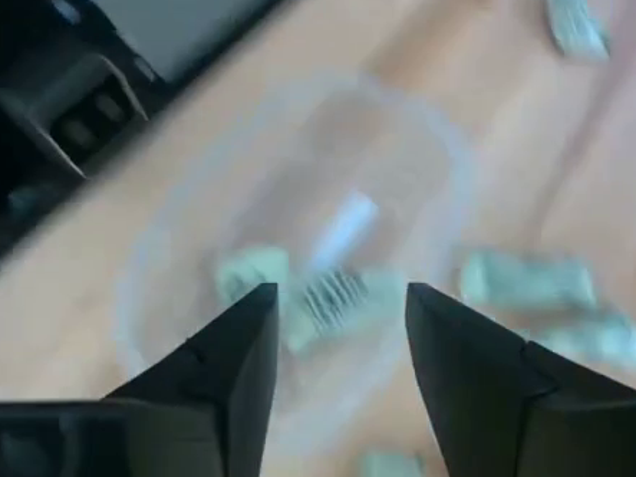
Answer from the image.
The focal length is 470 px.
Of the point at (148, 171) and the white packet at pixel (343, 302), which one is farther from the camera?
point at (148, 171)
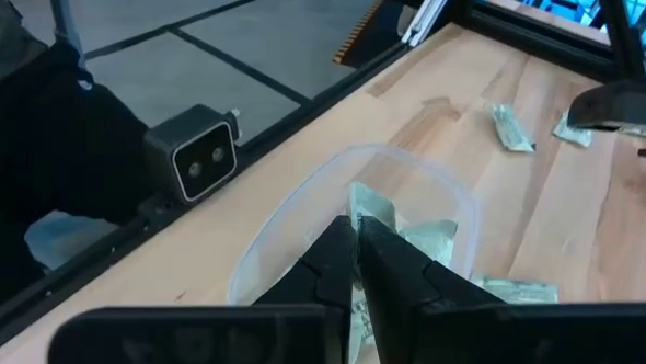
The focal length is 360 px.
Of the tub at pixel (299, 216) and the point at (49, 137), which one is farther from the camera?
point at (49, 137)
